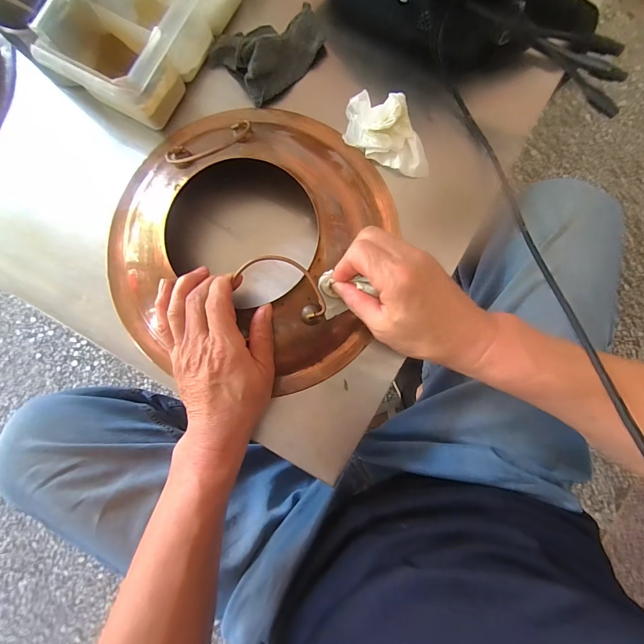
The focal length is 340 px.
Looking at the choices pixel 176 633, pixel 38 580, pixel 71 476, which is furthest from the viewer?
pixel 38 580

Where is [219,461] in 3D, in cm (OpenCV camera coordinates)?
(-8.5, 11.5, 27.9)

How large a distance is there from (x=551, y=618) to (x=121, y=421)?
1.302 ft

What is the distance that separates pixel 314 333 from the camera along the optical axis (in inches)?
12.22

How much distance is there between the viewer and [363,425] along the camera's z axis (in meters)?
0.33

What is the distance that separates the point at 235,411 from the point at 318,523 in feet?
0.54

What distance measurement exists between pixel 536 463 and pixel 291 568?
0.872ft

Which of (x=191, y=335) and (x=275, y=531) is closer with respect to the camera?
(x=191, y=335)

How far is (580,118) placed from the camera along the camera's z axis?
0.82 meters

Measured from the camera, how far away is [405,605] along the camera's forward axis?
0.795 feet

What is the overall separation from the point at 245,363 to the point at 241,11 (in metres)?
0.40

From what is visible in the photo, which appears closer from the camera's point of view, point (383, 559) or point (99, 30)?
point (383, 559)

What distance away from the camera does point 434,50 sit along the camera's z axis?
32.2 cm

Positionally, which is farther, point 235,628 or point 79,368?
point 79,368

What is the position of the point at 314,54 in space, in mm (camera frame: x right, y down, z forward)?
(-8, -278, 352)

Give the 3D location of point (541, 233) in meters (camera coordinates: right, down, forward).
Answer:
(0.220, -0.088, 0.340)

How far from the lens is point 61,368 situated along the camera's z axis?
79.5cm

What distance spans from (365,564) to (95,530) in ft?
0.84

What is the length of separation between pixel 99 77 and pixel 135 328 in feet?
0.73

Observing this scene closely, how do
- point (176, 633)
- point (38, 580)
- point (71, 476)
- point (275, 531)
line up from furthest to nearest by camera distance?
point (38, 580), point (275, 531), point (71, 476), point (176, 633)

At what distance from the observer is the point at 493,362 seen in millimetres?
246

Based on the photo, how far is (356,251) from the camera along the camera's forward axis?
255 millimetres

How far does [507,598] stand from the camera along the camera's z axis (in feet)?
0.72
